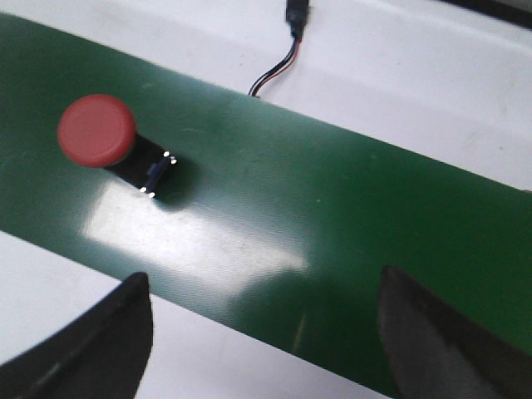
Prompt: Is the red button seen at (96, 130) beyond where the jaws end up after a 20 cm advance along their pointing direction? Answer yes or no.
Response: No.

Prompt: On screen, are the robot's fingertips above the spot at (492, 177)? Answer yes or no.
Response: No.

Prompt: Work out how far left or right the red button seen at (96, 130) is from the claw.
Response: Roughly 0.078 m to the left for the red button seen at (96, 130).

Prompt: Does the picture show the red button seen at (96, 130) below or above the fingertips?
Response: The red button seen at (96, 130) appears above the fingertips in the picture.

